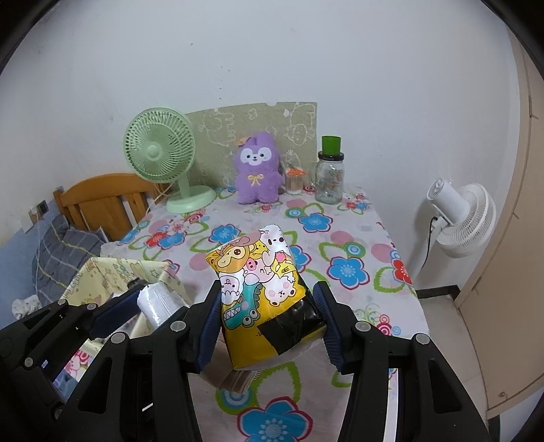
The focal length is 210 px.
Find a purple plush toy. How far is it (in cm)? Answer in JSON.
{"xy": [257, 181], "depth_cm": 57.7}
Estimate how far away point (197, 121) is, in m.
0.610
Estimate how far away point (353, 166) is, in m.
0.654
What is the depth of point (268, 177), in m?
0.579
